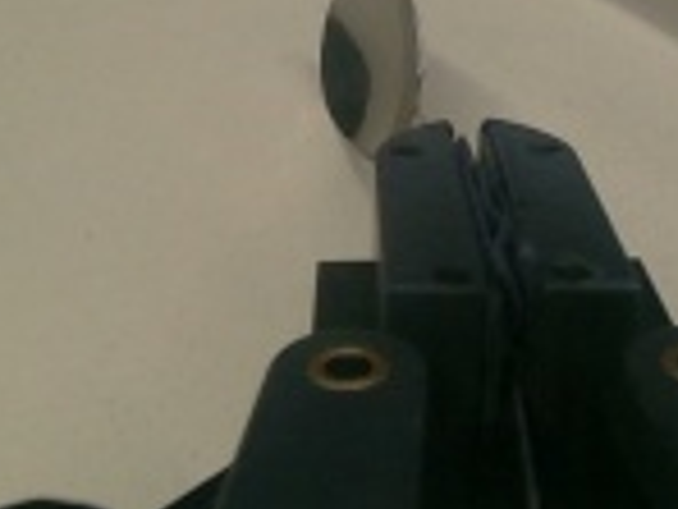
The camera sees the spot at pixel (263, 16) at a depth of 23 cm.
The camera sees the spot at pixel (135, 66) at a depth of 23 cm.
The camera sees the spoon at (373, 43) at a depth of 19 cm.
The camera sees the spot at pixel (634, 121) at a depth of 20 cm.
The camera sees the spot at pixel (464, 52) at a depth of 22 cm.
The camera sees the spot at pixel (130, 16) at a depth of 24 cm.
